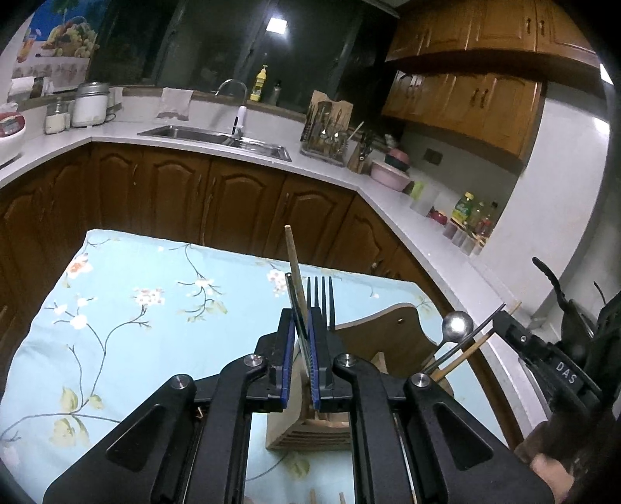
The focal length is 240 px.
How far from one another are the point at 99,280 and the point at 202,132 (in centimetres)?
128.9

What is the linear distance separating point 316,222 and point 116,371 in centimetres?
112.8

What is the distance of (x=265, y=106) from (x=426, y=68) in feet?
3.480

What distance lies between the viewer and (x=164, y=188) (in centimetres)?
100.4

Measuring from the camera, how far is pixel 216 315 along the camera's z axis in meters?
0.326

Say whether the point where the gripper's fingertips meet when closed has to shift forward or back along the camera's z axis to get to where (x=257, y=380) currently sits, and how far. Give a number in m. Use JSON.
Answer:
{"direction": "back", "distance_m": 0.060}

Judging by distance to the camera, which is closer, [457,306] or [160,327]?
[160,327]

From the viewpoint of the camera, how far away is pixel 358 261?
1.033 metres

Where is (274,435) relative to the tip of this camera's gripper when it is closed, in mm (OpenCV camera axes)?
(-23, 133, 45)

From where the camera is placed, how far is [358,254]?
105.2cm

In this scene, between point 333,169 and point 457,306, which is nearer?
point 457,306

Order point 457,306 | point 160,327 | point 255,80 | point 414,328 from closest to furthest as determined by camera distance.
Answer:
point 414,328
point 160,327
point 457,306
point 255,80

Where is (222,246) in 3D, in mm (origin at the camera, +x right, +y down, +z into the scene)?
(-407, -45, 1239)

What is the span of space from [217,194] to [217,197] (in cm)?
1.6

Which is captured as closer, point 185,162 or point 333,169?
point 185,162

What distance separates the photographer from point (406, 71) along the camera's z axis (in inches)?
46.58

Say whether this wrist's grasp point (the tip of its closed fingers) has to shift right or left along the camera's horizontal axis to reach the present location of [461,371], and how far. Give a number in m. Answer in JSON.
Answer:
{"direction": "right", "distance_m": 0.330}

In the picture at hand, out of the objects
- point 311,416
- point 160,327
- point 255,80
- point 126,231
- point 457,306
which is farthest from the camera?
point 255,80

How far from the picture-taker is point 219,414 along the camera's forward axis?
5.0 cm

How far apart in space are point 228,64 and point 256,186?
1055mm

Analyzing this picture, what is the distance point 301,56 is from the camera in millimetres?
1265

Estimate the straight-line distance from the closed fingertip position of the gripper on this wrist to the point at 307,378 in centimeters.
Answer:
5.5

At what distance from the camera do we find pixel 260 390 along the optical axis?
66 mm

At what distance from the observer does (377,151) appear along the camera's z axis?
5.086ft

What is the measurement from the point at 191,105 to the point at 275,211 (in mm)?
962

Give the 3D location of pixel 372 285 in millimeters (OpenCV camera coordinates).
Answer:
(164, 69, 515)

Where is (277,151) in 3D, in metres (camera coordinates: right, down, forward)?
(-0.123, -0.588, 1.278)
